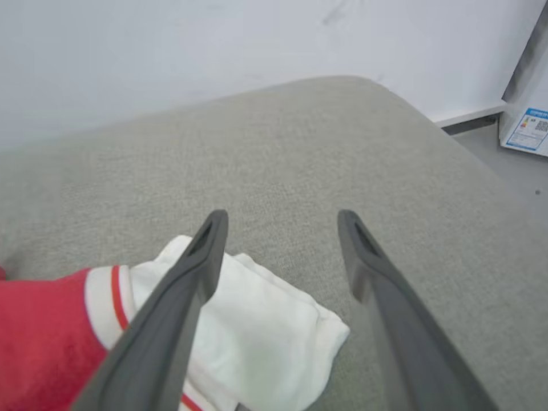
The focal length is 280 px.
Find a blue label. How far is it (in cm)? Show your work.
Position in the image: (533, 128)
Edges: (520, 148), (545, 110)
Size in the image = √((545 - 520)² + (148 - 110)²) = 45 px
Real size ≈ 11.2 cm
Distance = focal length · real size / size in the image = 280 · 11.2 / 45 = 69.7 cm
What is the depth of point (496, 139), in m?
0.802
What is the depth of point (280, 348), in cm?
14.1
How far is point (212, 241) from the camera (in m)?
0.093
